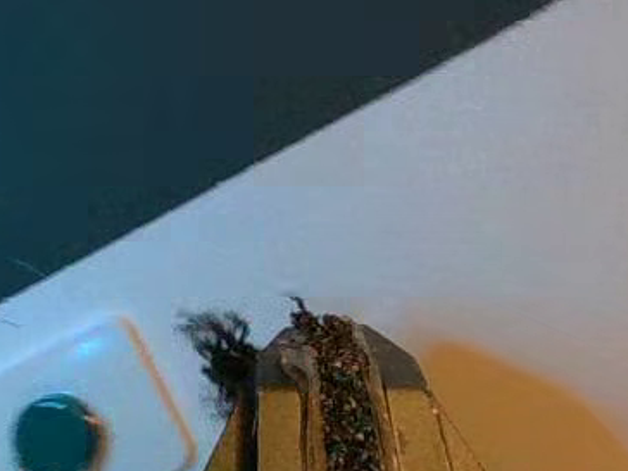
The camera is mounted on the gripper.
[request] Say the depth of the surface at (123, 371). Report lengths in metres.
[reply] 0.153 metres
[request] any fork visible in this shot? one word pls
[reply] No
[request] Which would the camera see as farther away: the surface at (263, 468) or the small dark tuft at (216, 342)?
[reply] the small dark tuft at (216, 342)
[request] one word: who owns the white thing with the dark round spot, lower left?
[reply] Unknown
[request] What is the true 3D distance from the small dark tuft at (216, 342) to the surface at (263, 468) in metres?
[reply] 0.081 metres
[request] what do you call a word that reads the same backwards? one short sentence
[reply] It's called a palindrome.
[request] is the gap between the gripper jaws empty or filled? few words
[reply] Filled with dark speckled material
